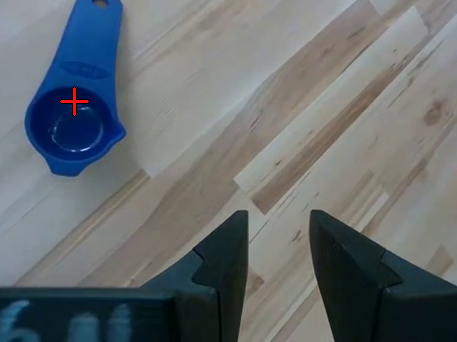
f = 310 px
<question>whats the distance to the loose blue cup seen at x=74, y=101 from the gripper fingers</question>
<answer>Roughly 7.2 in.</answer>
